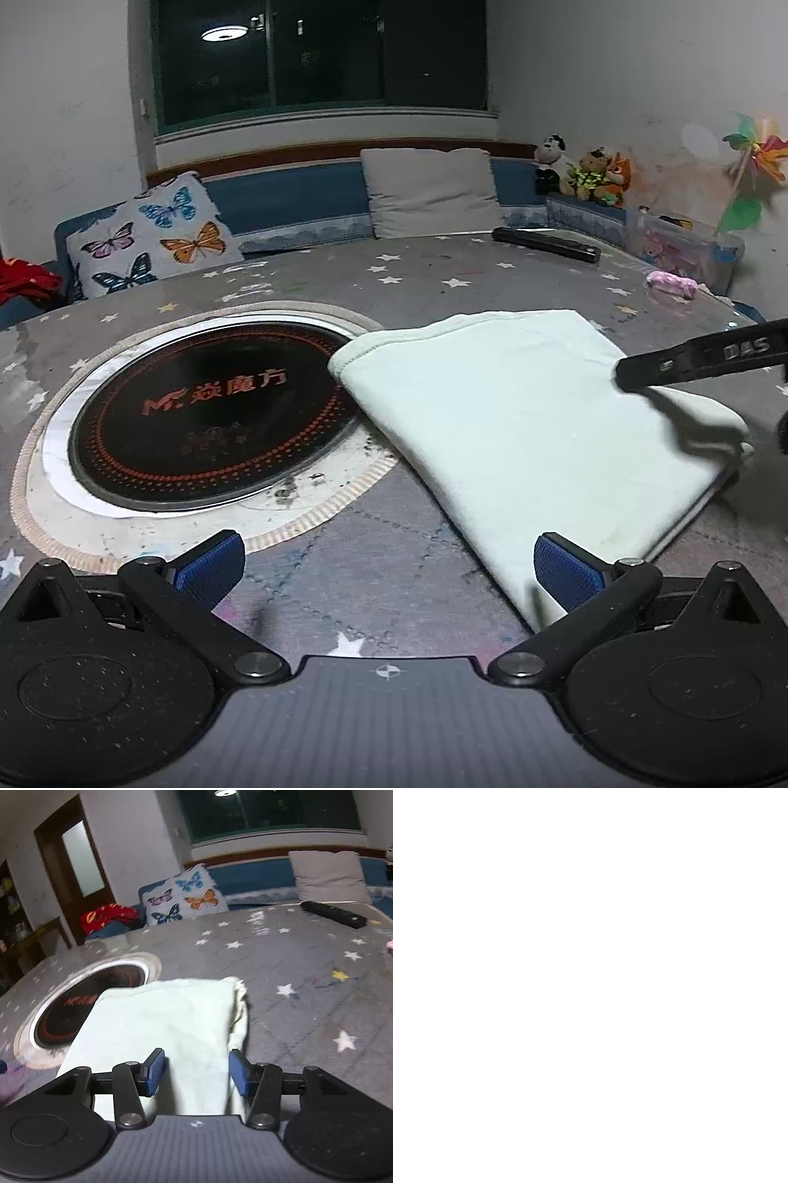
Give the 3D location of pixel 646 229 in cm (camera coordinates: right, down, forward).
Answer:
(92.1, -61.9, 138.9)

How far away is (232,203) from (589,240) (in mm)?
1495

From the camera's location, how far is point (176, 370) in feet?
1.135

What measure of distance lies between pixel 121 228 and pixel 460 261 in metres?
1.437

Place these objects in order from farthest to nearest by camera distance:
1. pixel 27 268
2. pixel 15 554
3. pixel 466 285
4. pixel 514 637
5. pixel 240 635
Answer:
pixel 27 268 → pixel 466 285 → pixel 15 554 → pixel 514 637 → pixel 240 635

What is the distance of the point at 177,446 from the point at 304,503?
0.346 ft

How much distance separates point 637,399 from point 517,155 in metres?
2.491

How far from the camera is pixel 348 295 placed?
45.2 centimetres

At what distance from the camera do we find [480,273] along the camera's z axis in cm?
51.0

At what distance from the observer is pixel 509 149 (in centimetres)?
222.2

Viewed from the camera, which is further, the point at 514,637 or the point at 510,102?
the point at 510,102

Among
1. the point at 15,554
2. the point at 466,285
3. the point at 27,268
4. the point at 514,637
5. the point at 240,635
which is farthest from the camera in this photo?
the point at 27,268

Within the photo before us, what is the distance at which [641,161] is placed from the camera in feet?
5.128

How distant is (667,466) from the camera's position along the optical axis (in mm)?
198

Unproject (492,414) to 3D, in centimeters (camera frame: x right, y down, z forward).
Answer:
(5.2, 1.0, 23.6)

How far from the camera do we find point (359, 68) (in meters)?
2.190

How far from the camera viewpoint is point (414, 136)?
236.5cm

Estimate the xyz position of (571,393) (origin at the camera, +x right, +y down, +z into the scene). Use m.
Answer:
(0.102, -0.002, 0.245)

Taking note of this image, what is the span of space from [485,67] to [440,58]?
31.7 centimetres

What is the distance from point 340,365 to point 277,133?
2.402 meters

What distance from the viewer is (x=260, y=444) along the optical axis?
0.262m

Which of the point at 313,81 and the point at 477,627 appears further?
the point at 313,81
